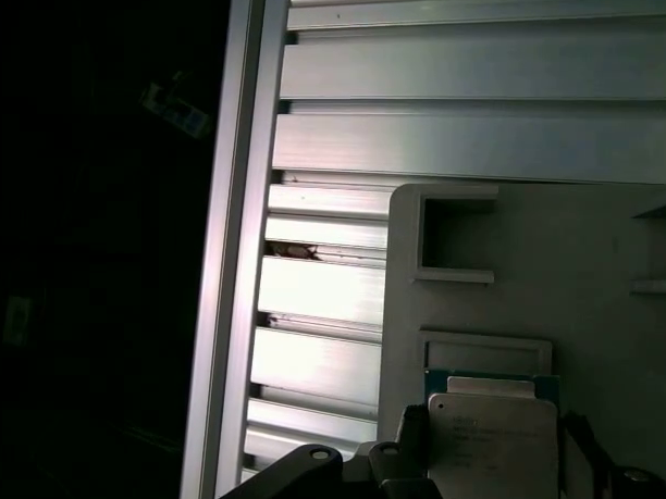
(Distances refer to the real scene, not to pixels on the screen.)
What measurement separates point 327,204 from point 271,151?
0.134 ft

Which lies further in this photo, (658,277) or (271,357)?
(271,357)

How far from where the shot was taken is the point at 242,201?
22.4 cm

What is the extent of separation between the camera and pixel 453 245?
0.612ft

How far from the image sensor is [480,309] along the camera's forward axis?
0.179m

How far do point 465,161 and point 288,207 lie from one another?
0.088 m

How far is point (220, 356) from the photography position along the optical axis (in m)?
0.219

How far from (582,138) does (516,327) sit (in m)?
0.083

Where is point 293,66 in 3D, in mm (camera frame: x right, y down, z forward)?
(-21, -95, 227)

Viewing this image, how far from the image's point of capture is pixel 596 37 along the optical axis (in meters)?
0.181

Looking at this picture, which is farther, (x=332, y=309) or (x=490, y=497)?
(x=332, y=309)

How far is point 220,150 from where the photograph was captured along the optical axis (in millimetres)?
226

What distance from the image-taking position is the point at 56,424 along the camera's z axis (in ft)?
3.824

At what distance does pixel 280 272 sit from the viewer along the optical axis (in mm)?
220

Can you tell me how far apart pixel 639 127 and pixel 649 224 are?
4.0cm

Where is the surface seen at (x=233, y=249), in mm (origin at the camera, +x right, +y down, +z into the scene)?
(-51, 0, 222)

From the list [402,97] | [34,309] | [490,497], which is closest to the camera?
[490,497]

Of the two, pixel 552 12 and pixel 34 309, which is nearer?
pixel 552 12

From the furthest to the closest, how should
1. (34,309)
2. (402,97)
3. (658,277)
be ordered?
(34,309), (402,97), (658,277)

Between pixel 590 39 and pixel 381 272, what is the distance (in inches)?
5.20

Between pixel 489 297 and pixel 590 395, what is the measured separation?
2.02 inches

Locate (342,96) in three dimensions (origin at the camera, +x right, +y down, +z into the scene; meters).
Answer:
(0.005, -0.077, 0.220)

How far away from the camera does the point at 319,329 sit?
0.214m
